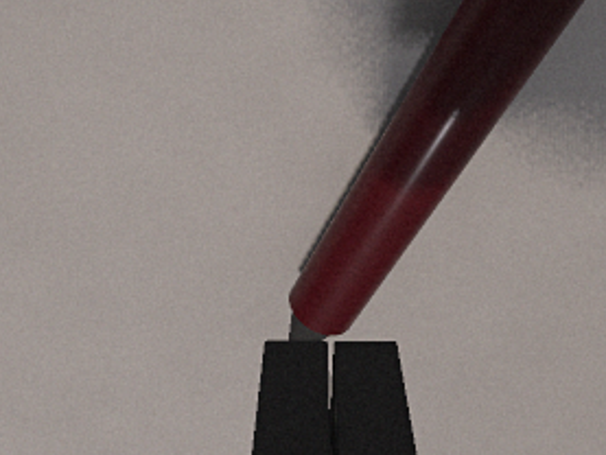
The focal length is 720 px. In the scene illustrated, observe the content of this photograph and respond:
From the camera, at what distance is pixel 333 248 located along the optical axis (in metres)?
0.161

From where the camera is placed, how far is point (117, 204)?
0.173 m

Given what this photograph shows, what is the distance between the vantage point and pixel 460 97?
131mm

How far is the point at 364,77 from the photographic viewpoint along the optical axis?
0.148 meters

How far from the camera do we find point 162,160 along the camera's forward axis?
164mm

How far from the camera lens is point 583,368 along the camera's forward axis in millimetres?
206

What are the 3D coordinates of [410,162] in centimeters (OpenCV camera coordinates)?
(2.1, -1.2, 14.1)

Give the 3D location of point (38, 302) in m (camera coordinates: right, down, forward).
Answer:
(-0.073, 0.021, 0.198)

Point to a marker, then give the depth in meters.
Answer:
(469, 84), 0.129 meters

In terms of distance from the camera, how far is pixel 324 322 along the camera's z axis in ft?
0.562

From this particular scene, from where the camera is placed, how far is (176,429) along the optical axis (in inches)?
9.30
